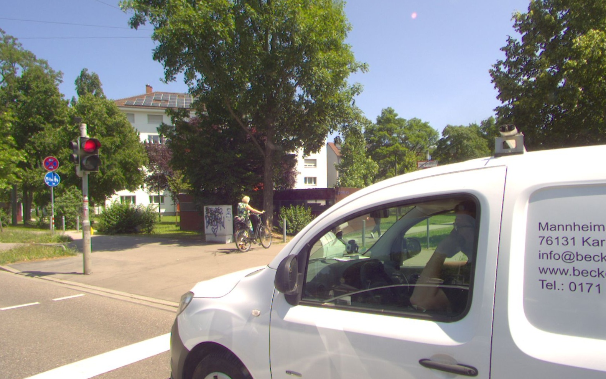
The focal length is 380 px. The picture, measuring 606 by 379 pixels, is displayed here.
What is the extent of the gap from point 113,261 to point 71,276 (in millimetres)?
1720

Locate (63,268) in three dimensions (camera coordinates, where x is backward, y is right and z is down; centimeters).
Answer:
(-954, -602, 191)

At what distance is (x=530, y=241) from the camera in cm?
143

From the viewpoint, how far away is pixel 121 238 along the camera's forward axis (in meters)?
16.9

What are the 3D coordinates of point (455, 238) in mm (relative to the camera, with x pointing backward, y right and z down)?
(-1883, 774, 236)

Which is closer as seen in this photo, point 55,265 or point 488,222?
point 488,222

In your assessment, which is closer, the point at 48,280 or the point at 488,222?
the point at 488,222

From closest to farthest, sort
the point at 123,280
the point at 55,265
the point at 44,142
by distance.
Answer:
the point at 123,280 < the point at 55,265 < the point at 44,142

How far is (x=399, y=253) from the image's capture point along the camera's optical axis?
3321 mm

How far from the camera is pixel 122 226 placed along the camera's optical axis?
64.7 ft

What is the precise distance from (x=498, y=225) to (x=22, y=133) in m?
40.8

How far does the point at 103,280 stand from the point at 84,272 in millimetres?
1116

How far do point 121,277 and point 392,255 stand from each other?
22.7ft

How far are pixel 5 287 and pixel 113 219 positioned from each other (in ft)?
42.2

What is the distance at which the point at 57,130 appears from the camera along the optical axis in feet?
106

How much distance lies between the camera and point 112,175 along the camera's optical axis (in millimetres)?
28939

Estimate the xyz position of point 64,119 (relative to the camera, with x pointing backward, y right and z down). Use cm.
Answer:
(-3553, -2195, -612)

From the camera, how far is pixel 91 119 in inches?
1170

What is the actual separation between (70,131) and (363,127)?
24.8 meters

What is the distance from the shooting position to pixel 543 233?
1.47 meters

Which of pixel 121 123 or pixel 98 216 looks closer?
pixel 98 216

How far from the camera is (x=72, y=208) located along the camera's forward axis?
25911 millimetres

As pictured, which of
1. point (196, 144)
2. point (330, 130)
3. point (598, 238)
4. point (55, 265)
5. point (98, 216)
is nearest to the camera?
point (598, 238)
